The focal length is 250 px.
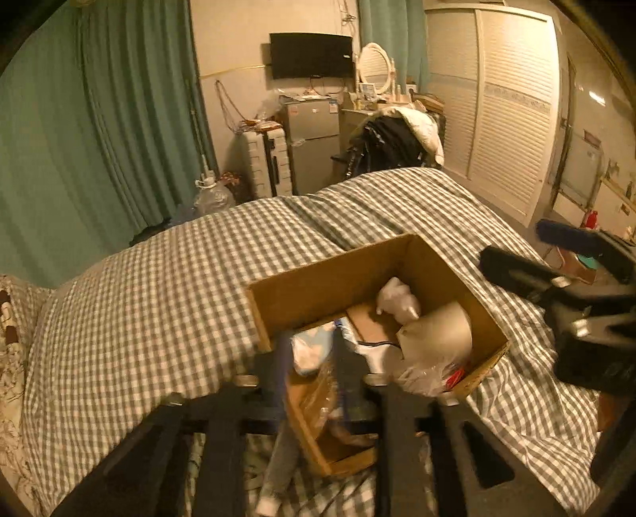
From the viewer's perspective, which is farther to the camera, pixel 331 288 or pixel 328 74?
pixel 328 74

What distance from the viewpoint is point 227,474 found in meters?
0.042

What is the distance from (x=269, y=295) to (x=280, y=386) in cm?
16.6

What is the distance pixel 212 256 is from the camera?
0.408 m

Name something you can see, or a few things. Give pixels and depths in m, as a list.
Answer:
- white tube (274, 477): 0.173 m

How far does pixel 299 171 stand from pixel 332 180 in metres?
0.302

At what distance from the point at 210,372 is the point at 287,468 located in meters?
0.151

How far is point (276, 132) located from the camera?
141.9cm

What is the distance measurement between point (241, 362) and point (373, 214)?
1.189 feet

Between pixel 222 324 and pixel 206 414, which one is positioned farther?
pixel 222 324

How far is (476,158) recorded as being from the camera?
1.749 m

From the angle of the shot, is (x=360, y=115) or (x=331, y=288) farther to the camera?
(x=360, y=115)

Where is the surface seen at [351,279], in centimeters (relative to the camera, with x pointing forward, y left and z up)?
(28.7, -5.1, -0.9)

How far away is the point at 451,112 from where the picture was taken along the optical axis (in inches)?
68.54

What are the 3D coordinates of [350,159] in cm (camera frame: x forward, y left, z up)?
(118.7, -22.3, 59.2)

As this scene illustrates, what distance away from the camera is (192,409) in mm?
66

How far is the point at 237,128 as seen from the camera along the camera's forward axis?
5.412ft

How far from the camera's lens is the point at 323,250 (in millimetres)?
407
